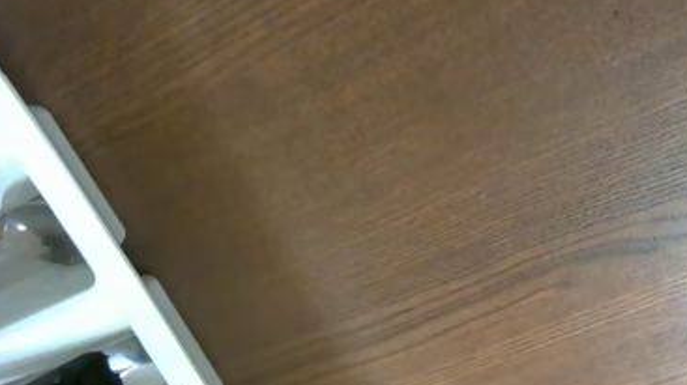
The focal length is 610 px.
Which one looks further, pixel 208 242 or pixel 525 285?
pixel 208 242

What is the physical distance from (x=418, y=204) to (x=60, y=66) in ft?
0.666

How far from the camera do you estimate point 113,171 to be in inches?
13.70

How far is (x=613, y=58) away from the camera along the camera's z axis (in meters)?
0.264

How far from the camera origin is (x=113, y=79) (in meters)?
0.330

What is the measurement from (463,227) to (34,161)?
212 mm

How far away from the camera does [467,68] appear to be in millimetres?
282

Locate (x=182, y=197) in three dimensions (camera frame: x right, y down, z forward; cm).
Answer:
(-8.6, 0.2, 34.2)

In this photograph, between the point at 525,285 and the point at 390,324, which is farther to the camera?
the point at 390,324

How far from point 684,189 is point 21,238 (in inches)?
14.15

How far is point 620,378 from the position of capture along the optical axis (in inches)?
12.32

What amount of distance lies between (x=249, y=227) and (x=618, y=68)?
0.205 metres

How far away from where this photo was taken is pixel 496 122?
287mm

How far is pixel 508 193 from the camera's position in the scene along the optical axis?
29.6cm

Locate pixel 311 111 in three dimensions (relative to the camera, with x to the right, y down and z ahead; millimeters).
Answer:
(-15, -41, 308)

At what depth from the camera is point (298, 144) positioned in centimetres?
31.6

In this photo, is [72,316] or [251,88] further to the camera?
[72,316]

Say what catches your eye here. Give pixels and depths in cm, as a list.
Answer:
- tray (23,128): 30.6 cm
